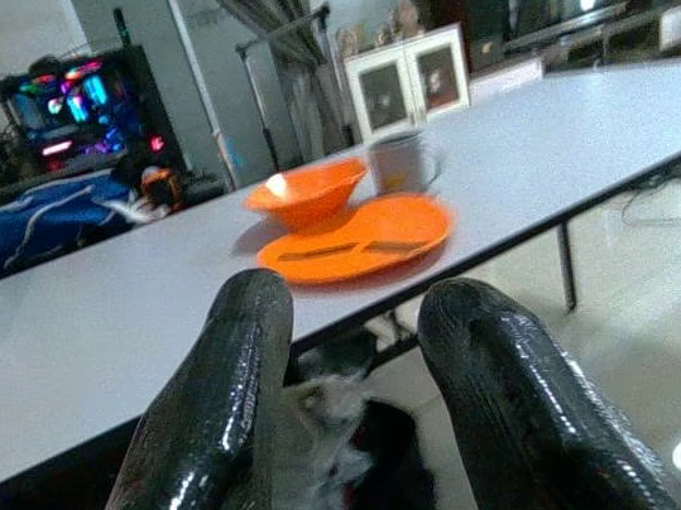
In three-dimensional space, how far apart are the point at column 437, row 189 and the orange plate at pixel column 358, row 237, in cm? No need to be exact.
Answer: 16 centimetres
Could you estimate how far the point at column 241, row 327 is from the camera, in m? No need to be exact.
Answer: 0.07 metres
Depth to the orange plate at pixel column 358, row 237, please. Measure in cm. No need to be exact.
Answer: 61 centimetres
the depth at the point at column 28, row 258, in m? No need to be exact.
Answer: 0.99 metres
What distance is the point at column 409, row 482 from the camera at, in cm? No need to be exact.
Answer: 93 centimetres
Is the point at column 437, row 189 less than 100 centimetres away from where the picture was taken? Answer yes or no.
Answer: yes
